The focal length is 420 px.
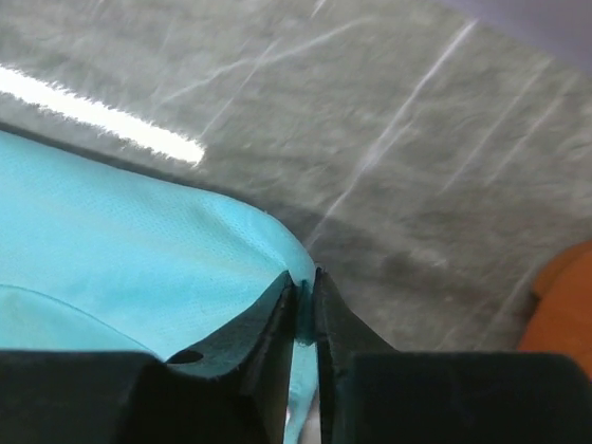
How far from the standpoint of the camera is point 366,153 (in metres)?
0.213

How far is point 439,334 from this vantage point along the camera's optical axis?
0.227m

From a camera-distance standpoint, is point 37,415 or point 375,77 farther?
point 375,77

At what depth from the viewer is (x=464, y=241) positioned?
22.1 cm

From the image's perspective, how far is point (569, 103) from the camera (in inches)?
8.36

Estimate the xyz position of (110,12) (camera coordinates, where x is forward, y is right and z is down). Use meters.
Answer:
(0.202, -0.088, -0.099)

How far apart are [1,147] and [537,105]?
26.4 cm

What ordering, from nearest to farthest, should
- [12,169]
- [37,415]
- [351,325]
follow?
[37,415]
[351,325]
[12,169]

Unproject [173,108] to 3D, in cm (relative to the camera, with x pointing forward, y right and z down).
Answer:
(20.8, -6.0, -5.6)

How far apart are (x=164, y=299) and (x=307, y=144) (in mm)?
105

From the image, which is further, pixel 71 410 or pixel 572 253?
pixel 572 253

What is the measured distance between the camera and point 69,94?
206mm

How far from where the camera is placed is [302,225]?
0.217 metres

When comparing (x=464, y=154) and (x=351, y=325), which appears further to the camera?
(x=464, y=154)

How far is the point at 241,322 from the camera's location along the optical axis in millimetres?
97

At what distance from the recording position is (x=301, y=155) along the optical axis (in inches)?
8.38

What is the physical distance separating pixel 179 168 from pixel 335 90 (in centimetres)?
8.8

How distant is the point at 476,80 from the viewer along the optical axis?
0.210 m

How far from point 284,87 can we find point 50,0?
4.55 inches

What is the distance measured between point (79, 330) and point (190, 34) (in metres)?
0.156

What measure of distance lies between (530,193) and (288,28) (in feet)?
0.505

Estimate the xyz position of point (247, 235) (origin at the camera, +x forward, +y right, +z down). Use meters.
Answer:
(0.196, -0.022, 0.006)

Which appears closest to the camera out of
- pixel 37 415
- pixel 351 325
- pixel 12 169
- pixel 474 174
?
pixel 37 415
